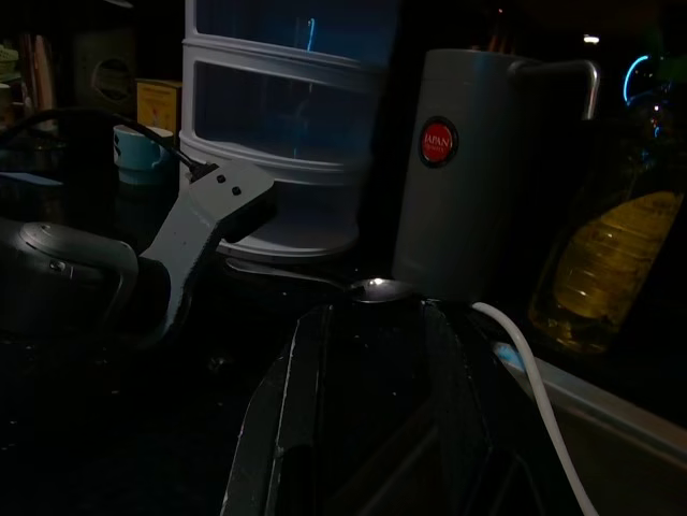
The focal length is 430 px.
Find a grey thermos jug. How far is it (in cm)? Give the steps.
Location: (478, 117)
Edges: (476, 299), (513, 56)
Size in pixels = sqrt((513 - 476)^2 + (299 - 56)^2) = 246 px
Physical size ≈ 22.6 cm
Distance = focal length * physical size / size in pixels = 430 * 22.6 / 246 = 39.5 cm
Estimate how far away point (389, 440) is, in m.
0.270
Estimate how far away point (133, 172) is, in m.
0.633
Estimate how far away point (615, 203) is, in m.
0.378
